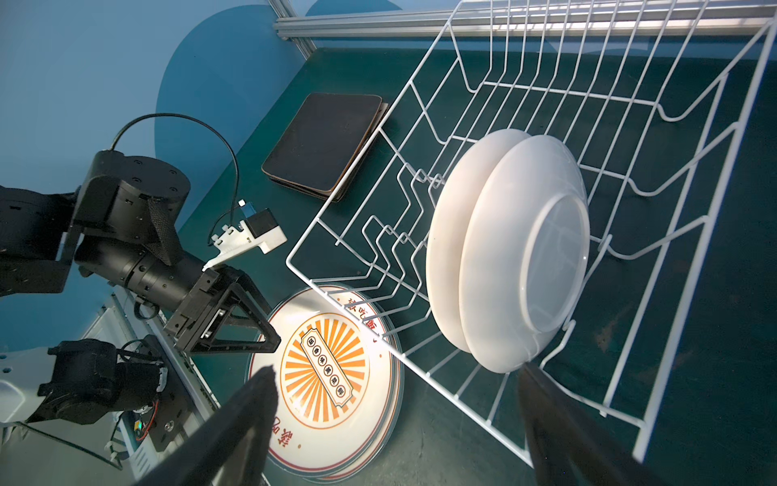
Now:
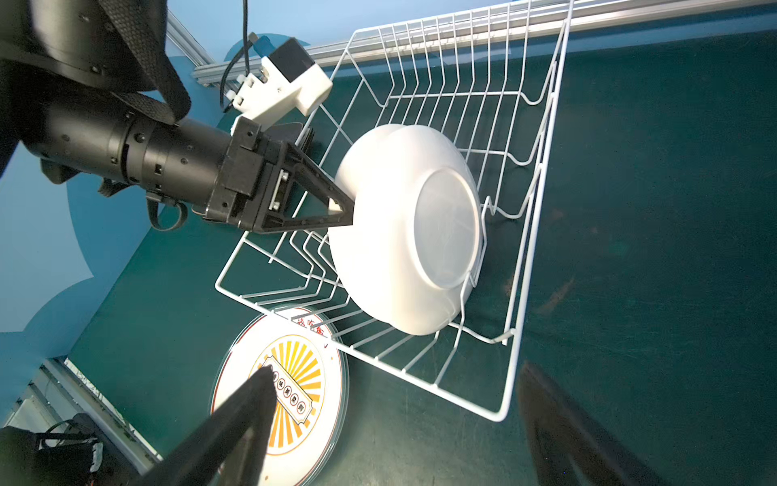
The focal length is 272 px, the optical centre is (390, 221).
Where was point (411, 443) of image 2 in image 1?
[461, 471]
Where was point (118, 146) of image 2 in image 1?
moved
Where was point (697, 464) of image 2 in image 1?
out of view
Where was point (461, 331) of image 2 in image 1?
hidden
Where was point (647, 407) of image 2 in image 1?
out of view
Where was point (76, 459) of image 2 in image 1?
[146, 379]
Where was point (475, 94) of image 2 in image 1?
[595, 96]
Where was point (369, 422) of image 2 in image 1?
[418, 434]
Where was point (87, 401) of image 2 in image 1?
[158, 324]
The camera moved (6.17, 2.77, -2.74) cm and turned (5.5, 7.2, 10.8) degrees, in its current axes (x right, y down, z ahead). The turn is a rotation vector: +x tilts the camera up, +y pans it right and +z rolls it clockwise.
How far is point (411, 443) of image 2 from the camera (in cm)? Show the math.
Match in image 1: (461, 471)
Lens distortion: small, but non-square pixels can throw off triangulation
Estimated depth ≈ 29.0 cm
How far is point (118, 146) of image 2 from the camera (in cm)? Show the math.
Match in image 1: it moved, so can't triangulate
Estimated depth ≈ 17.5 cm
